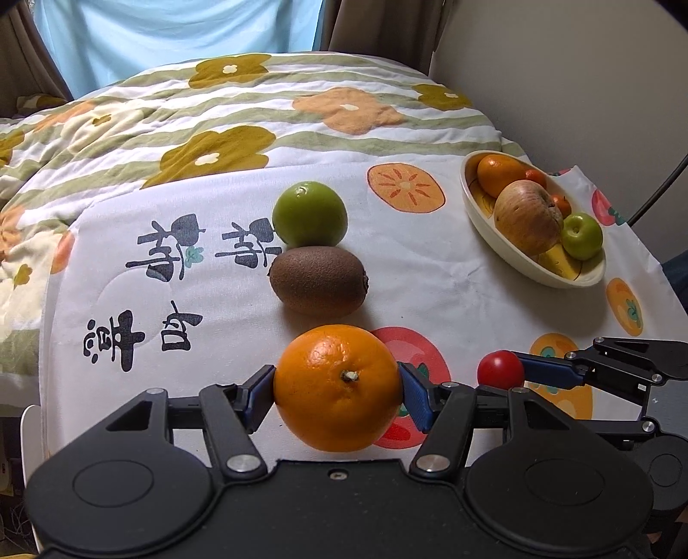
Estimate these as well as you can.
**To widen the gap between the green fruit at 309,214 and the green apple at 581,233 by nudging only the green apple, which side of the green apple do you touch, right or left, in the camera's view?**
Left.

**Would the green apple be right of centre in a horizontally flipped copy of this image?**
No.

